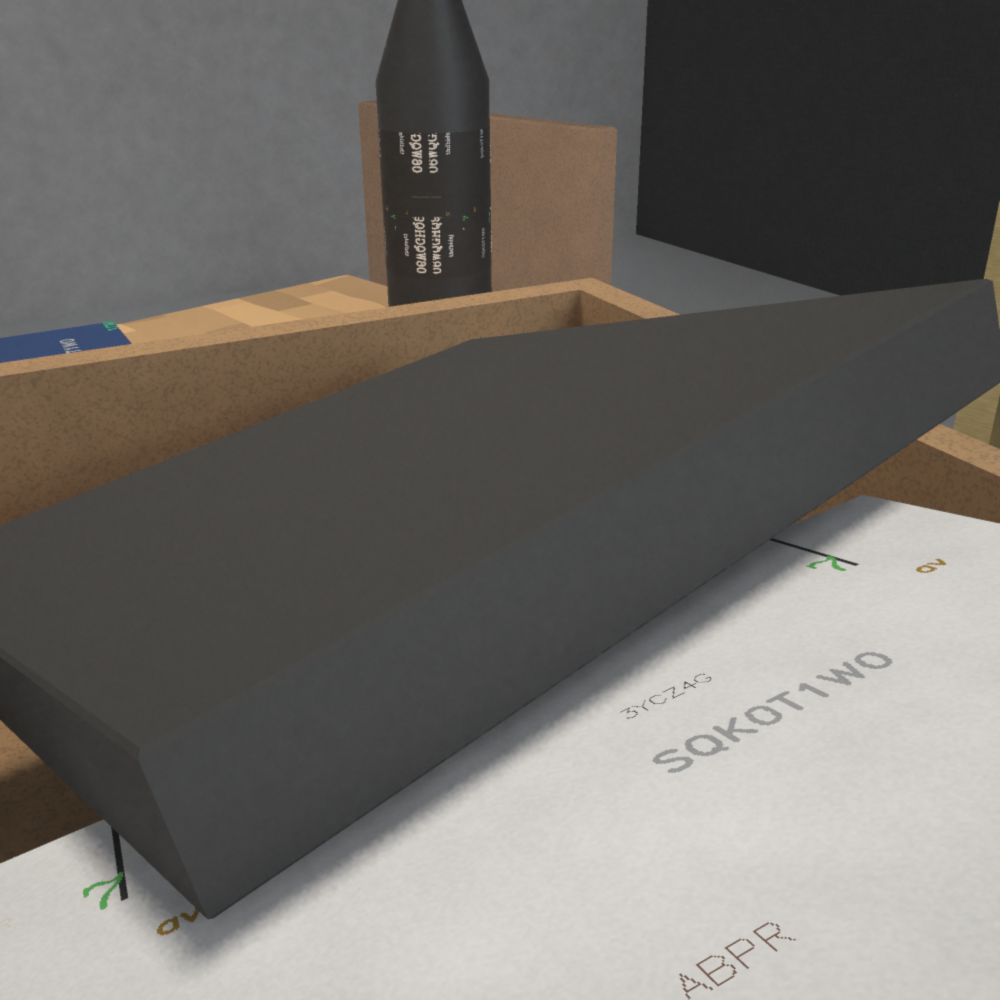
Estimate depth: the point at (605,93). [centimeters]

431.4 centimetres

Estimate depth: the point at (289,44). [centimeters]

360.1 centimetres

Estimate depth: the point at (66,410). [centimeters]

33.3 centimetres

Estimate depth: the point at (606,297). [centimeters]

39.5 centimetres

Estimate depth: the point at (712,323). [centimeters]

24.7 centimetres

Estimate depth: the point at (851,527). [centimeters]

17.4 centimetres

How much is the distance from the point at (638,309) to the point at (851,527), in centimeters?

22.0 centimetres

How far is the point at (638,309) from where the picture was taken, in centimeters?

38.0 centimetres

